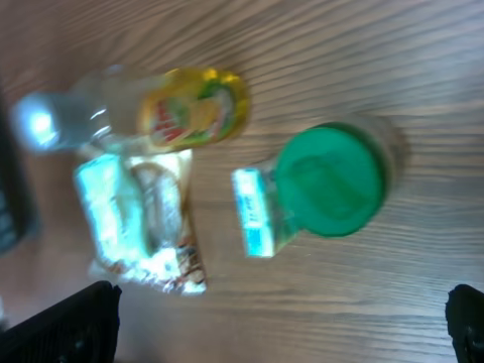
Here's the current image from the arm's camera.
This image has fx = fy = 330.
The end effector reaches the bottle at pixel (134, 111) with its fingertips after moving 3.8 in to the left, 1.1 in up and 4.9 in forward.
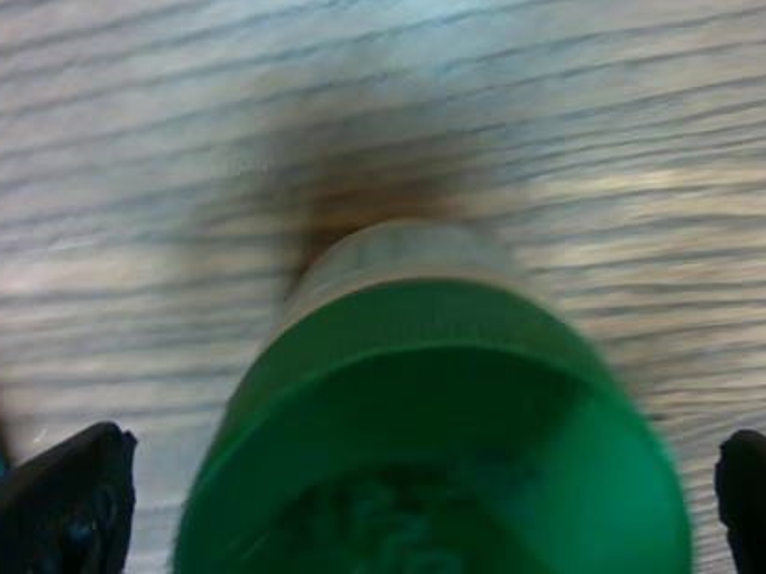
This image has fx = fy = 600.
The end effector reaches the green-lidded jar with its fingertips after moving 0.0 in to the left, 0.8 in up and 0.8 in back.
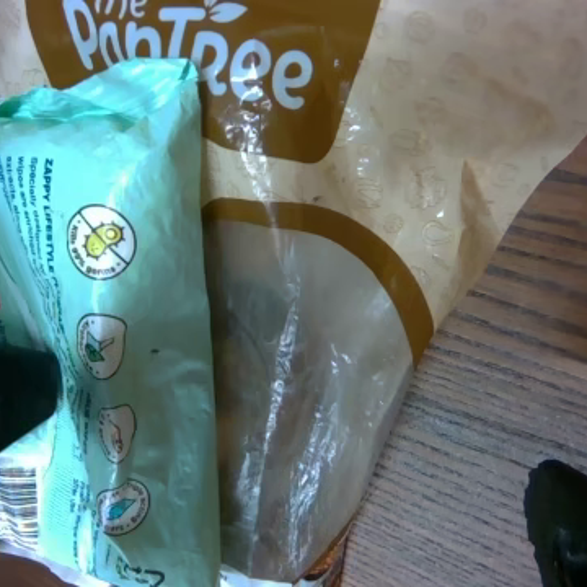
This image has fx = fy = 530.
The end effector reaches the green wipes packet with its fingertips after moving 1.6 in to the left, 2.0 in up and 1.0 in forward.
